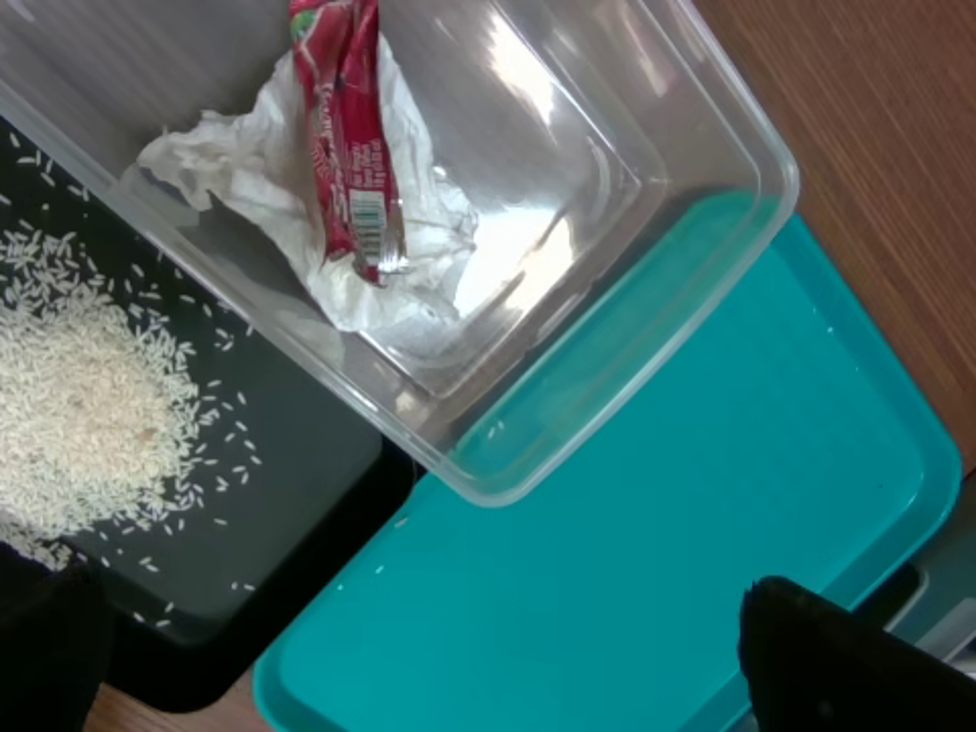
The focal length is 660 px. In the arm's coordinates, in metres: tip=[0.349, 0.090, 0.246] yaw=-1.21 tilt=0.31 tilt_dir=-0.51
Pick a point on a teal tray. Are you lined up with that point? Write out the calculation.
Teal tray: at (537, 613)
Spot straight below the gripper: (315, 318)
Error right in the picture: about 0.133 m
Error up in the picture: about -0.195 m
Picture right, in the arm's axes = (cos(yaw), sin(yaw)) = (cos(-1.21), sin(-1.21)) = (0.353, -0.936)
Picture up, in the arm's axes = (-sin(yaw), cos(yaw)) = (0.936, 0.353)
Move = error right * picture right + error up * picture up = 0.133 * (0.353, -0.936) + (-0.195) * (0.936, 0.353) = (-0.136, -0.193) m
Target = tip + move = (0.349, 0.090) + (-0.136, -0.193) = (0.213, -0.103) m
Length of the move = sqrt((-0.136)^2 + (-0.193)^2) = 0.236 m
Lined up (within 0.02 m)? 0.236 >= 0.02, so no
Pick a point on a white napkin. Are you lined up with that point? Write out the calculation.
White napkin: at (238, 159)
Spot straight below the gripper: (315, 318)
Error right in the picture: about -0.029 m
Error up in the picture: about 0.070 m
Picture right, in the arm's axes = (cos(yaw), sin(yaw)) = (cos(-1.21), sin(-1.21)) = (0.353, -0.936)
Picture up, in the arm's axes = (-sin(yaw), cos(yaw)) = (0.936, 0.353)
Move = error right * picture right + error up * picture up = -0.029 * (0.353, -0.936) + 0.070 * (0.936, 0.353) = (0.055, 0.052) m
Target = tip + move = (0.349, 0.090) + (0.055, 0.052) = (0.404, 0.142) m
Length of the move = sqrt(0.055^2 + 0.052^2) = 0.076 m
Lined up (within 0.02 m)? 0.076 >= 0.02, so no
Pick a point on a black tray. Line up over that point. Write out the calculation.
Black tray: at (308, 515)
Spot straight below the gripper: (315, 318)
Error right in the picture: about -0.005 m
Error up in the picture: about -0.113 m
Picture right, in the arm's axes = (cos(yaw), sin(yaw)) = (cos(-1.21), sin(-1.21)) = (0.353, -0.936)
Picture up, in the arm's axes = (-sin(yaw), cos(yaw)) = (0.936, 0.353)
Move = error right * picture right + error up * picture up = -0.005 * (0.353, -0.936) + (-0.113) * (0.936, 0.353) = (-0.108, -0.035) m
Target = tip + move = (0.349, 0.090) + (-0.108, -0.035) = (0.241, 0.055) m
Length of the move = sqrt((-0.108)^2 + (-0.035)^2) = 0.114 m
Lined up already (within 0.02 m)? 0.114 >= 0.02, so no
